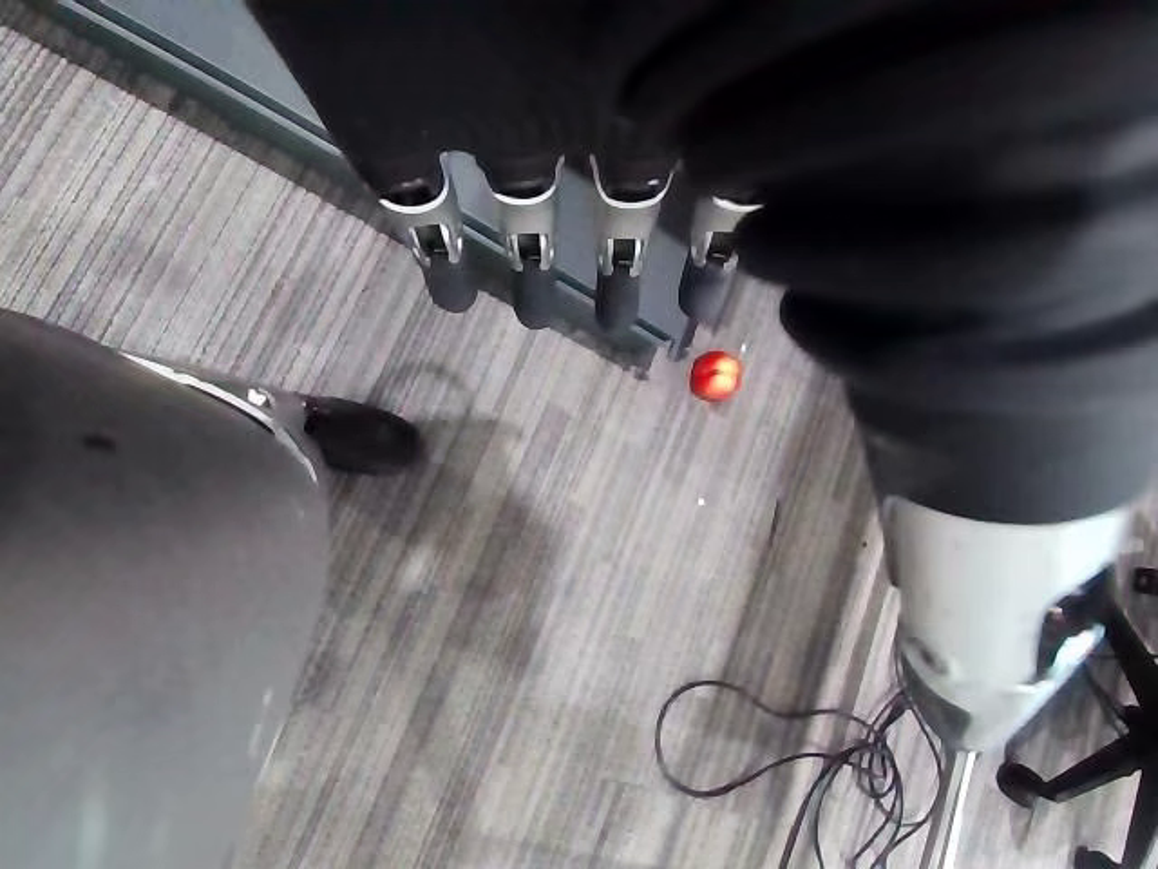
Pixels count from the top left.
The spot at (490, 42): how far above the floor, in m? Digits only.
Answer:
0.547
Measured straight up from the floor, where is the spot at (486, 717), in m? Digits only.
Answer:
0.000
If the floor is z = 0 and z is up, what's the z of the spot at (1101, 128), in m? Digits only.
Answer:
0.583
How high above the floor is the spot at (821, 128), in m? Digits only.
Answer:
0.568
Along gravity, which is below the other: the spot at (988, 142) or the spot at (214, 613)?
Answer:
spot at (214, 613)
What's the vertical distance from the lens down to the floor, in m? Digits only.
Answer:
0.608
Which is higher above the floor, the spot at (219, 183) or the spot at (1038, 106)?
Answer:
spot at (1038, 106)
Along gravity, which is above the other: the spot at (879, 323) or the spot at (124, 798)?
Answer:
spot at (879, 323)
